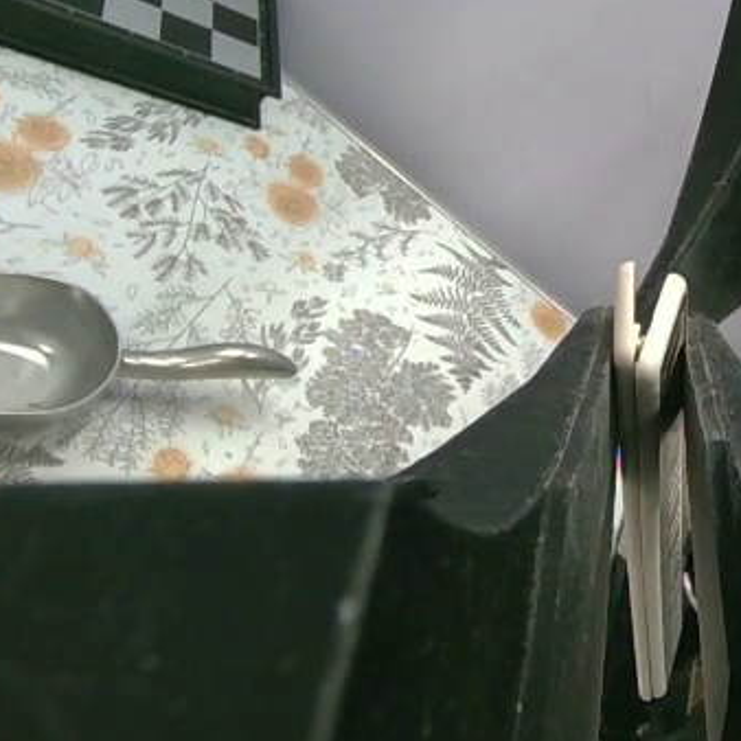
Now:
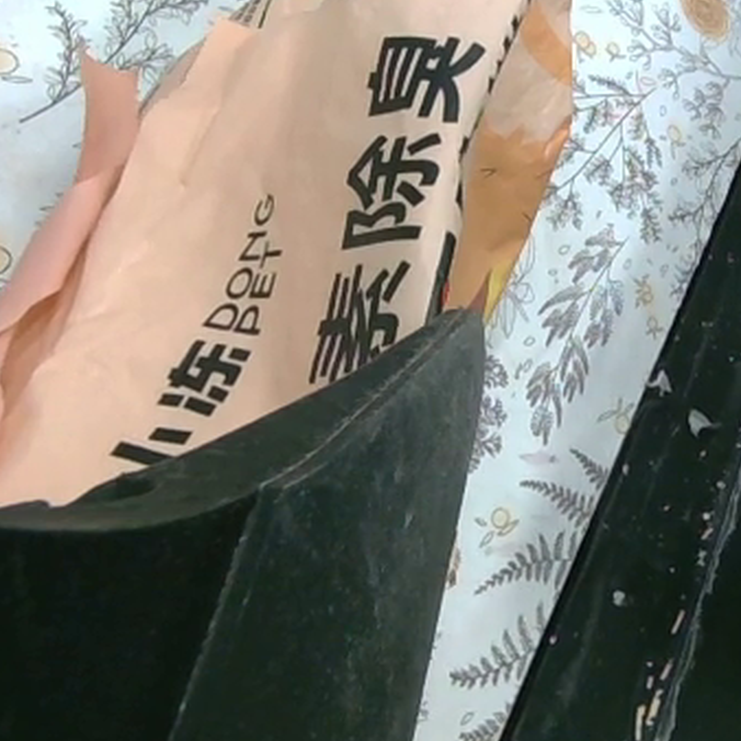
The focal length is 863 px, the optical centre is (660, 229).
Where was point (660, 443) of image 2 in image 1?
out of view
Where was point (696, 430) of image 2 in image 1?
out of view
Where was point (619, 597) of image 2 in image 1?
out of view
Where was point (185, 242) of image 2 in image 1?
out of view
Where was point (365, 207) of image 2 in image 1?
out of view
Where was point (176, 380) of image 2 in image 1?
out of view
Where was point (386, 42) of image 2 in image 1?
out of view
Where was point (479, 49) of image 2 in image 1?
out of view
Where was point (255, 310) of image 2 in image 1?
out of view
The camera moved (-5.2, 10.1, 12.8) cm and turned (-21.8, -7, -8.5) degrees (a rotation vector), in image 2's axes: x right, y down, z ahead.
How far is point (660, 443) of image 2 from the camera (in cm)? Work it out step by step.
Match in image 1: out of view, so can't triangulate
Estimated depth ≈ 39.7 cm
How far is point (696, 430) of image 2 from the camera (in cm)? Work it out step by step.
Match in image 1: out of view, so can't triangulate
Estimated depth ≈ 41.3 cm
